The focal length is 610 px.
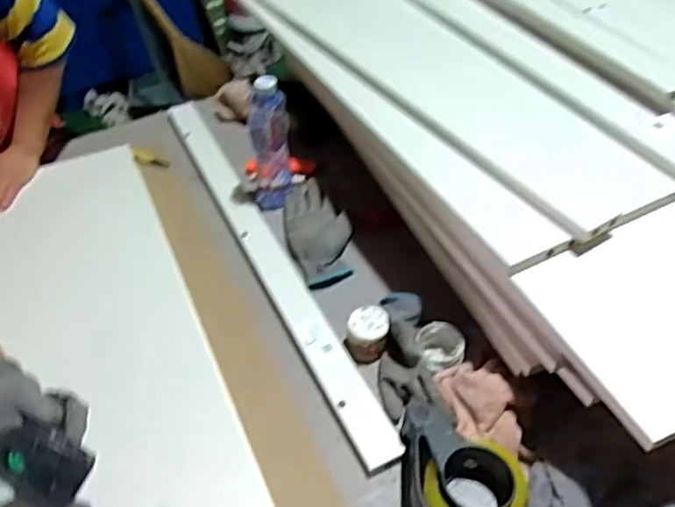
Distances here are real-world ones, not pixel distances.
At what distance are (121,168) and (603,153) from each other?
2.473 feet

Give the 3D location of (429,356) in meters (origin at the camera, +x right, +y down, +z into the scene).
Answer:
(0.120, 0.135, 0.806)

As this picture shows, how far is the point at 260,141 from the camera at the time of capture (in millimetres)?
943

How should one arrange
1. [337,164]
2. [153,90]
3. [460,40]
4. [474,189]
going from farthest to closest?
[153,90] > [337,164] > [460,40] > [474,189]

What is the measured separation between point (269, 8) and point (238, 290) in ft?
1.804

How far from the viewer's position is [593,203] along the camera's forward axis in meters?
0.789

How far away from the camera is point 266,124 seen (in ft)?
3.030

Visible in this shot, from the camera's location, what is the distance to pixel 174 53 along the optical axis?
234.3 centimetres

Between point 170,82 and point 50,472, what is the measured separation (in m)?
2.028

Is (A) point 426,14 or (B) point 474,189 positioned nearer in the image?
(B) point 474,189

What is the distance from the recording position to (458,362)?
0.768m

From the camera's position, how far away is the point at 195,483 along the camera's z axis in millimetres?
652

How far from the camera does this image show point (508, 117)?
2.943ft

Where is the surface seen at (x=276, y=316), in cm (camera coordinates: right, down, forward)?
(-8.4, 8.7, 84.8)

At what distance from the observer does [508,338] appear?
0.729 metres

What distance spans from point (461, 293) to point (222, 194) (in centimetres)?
44.6

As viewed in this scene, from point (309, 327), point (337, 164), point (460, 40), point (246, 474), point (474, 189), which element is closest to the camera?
point (246, 474)

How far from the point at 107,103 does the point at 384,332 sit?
1966 millimetres

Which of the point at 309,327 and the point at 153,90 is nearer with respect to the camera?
the point at 309,327

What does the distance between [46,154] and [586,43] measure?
90.5 centimetres

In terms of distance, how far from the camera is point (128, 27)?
7.247ft

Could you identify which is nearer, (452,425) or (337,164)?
(452,425)

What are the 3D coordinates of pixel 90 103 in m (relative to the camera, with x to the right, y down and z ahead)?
(-0.957, -0.583, 2.376)
